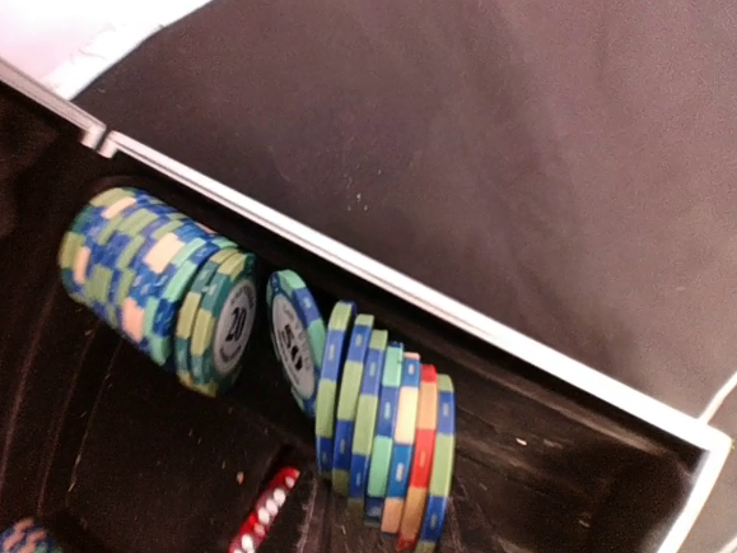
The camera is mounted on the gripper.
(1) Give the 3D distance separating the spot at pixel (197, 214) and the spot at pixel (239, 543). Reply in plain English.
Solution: Somewhere around 10.3 centimetres.
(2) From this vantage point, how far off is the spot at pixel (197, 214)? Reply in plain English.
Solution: It's about 11.4 centimetres away.
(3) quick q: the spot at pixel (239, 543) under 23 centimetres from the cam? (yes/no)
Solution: Yes
